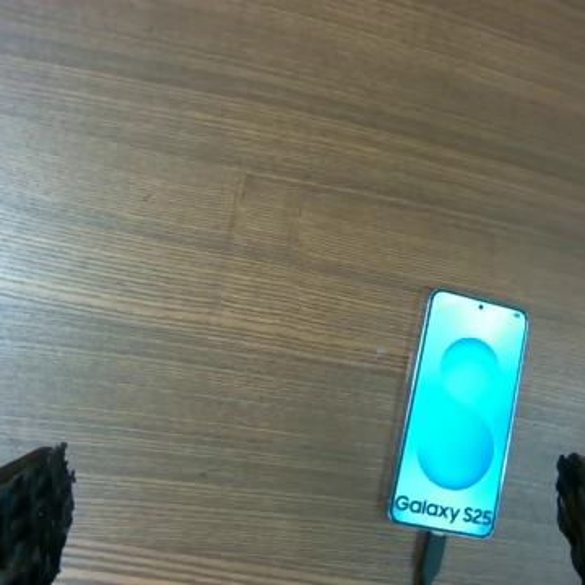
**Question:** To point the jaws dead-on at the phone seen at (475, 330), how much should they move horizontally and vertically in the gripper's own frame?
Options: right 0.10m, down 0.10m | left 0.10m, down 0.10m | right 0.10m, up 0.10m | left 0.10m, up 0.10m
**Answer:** right 0.10m, down 0.10m

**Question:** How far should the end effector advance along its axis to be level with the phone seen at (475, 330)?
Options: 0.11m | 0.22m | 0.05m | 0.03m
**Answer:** 0.22m

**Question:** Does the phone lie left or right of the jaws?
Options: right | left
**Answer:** right

